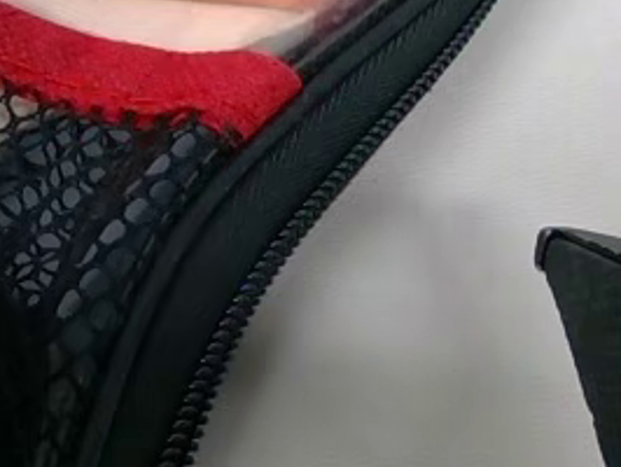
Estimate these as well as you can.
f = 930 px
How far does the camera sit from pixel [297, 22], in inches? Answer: 4.8 in
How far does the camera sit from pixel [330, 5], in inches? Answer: 4.9 in
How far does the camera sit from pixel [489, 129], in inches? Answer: 5.3 in
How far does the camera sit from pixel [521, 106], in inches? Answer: 5.4 in
